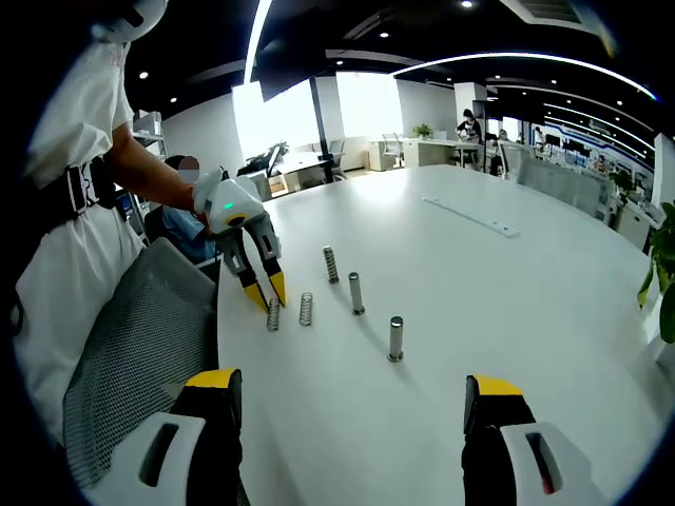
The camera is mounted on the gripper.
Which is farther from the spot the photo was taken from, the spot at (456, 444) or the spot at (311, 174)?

The spot at (311, 174).

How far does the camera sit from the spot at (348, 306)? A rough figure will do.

About 0.30 meters.

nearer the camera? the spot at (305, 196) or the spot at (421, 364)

The spot at (421, 364).

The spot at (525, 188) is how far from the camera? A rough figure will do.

About 0.71 meters.

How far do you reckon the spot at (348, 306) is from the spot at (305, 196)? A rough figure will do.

About 0.60 meters.

